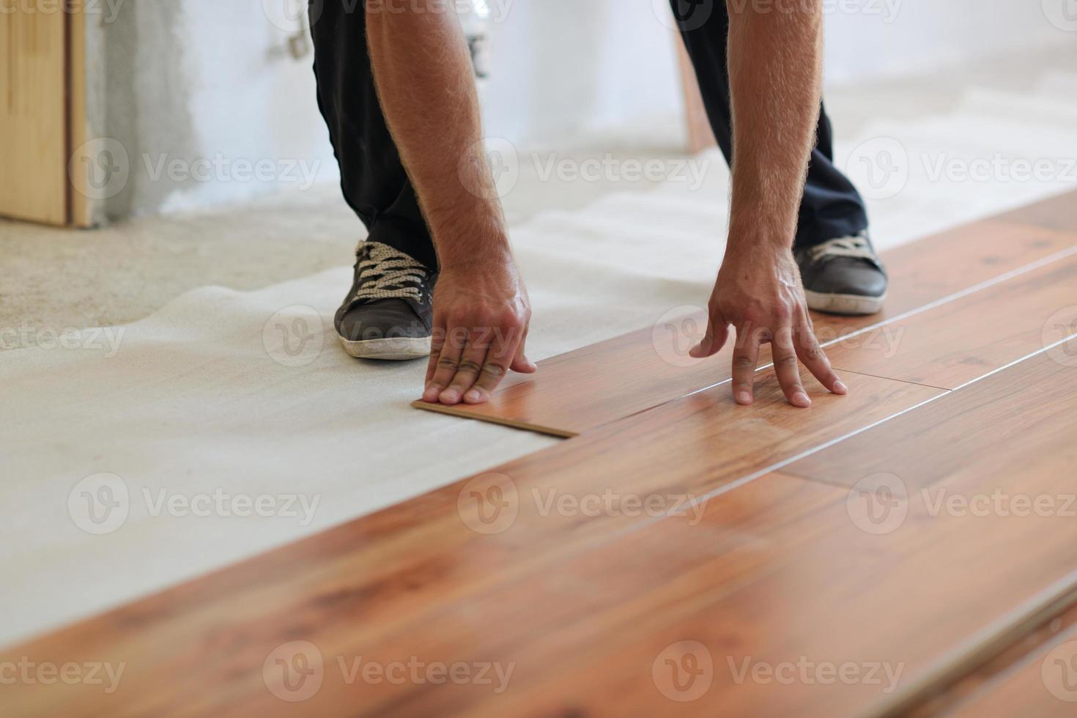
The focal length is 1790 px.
Give me the depth of the spot at <305, 429>. (Unit: m) Round it.
1.8m

Distance between the spot at <61, 579> and the sneaker at <387, 306> please
(Unit: m) Round it.
0.6m

Distance of the spot at <305, 429> relative to the spot at <706, 535>, in m? Round it.
0.5m

Distance of the sneaker at <387, 306> from the lens, in m? Round it.
2.0m

Tell me the distance from the camera to the spot at <61, 579>. (Unit: m) Round it.
1.5m

delta depth the spot at <175, 26> vs the spot at <706, 535>, in m? Round it.
1.2m

